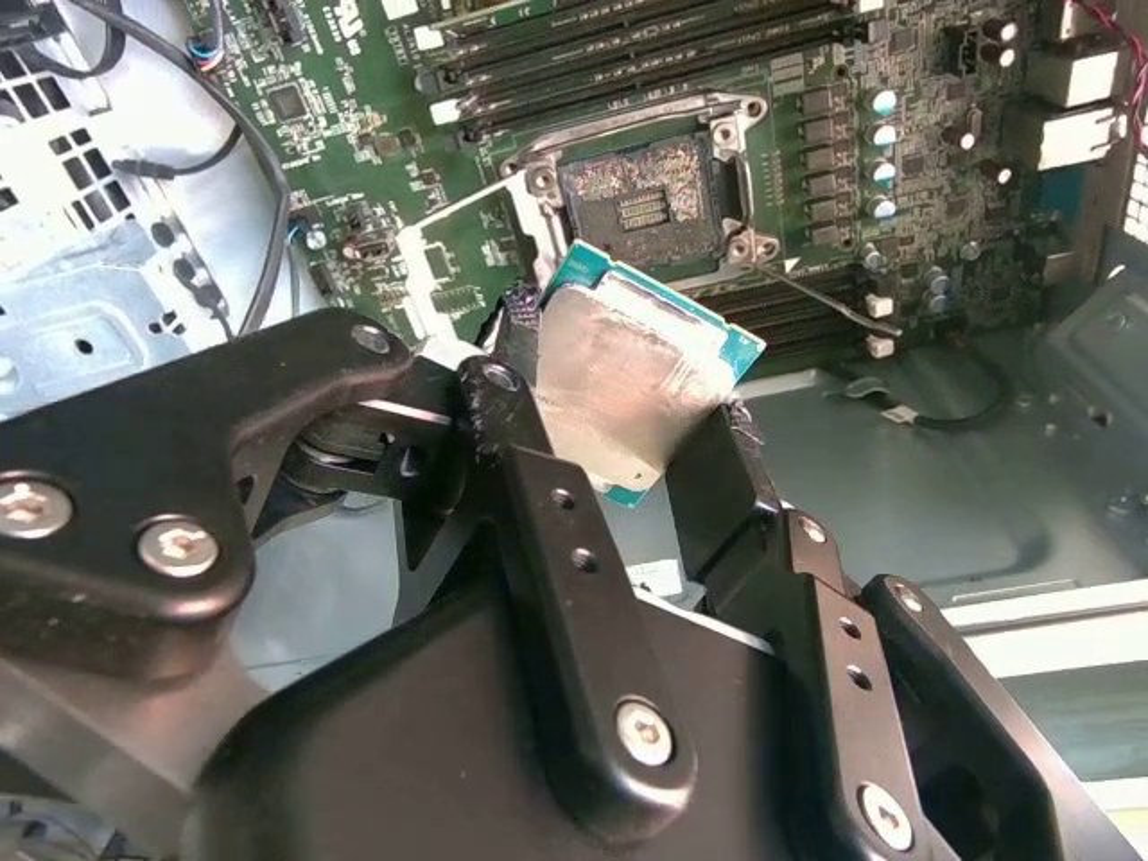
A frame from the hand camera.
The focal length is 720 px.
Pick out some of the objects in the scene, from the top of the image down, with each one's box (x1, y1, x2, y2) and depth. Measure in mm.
1. green computer motherboard: [215, 0, 1058, 364]; 274 mm
2. black cable: [20, 0, 126, 81]; 244 mm
3. black memory slot: [456, 0, 829, 95]; 252 mm
4. black memory slot: [459, 13, 843, 140]; 254 mm
5. black cable: [111, 126, 242, 181]; 285 mm
6. black cable: [827, 344, 1013, 434]; 305 mm

